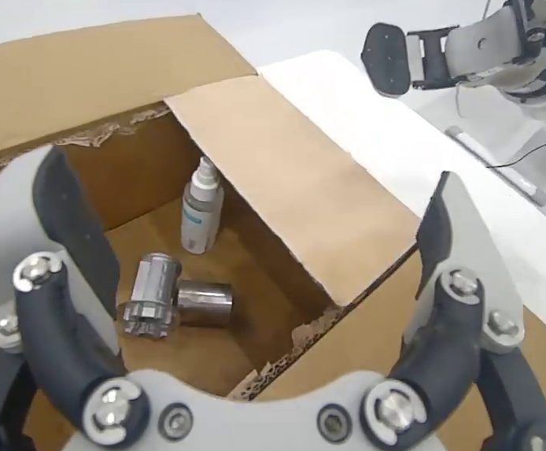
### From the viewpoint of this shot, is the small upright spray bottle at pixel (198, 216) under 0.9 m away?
yes

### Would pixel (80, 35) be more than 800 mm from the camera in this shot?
no

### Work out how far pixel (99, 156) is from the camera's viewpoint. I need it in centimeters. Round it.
32 cm

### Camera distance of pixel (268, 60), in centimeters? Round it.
179 cm

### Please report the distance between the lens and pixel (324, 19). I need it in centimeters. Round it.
220 cm

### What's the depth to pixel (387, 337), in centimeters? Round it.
26 cm

